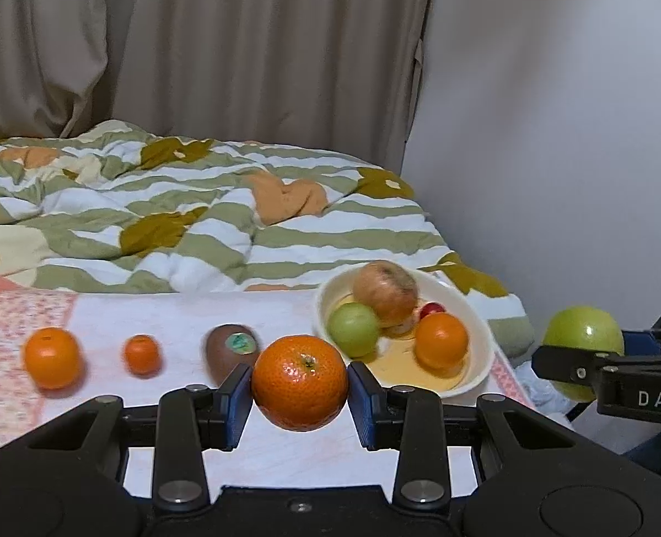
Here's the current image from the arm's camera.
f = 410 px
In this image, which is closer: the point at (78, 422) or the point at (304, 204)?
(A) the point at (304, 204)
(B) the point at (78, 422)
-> B
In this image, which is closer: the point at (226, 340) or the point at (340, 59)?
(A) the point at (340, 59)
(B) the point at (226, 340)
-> B
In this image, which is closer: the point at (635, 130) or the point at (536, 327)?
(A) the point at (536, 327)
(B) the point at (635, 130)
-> B
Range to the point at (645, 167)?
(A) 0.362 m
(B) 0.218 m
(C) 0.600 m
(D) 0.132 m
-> C
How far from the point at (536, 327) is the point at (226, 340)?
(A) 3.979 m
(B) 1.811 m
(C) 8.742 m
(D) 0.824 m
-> D
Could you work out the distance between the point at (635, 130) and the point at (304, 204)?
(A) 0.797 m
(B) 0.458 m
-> A
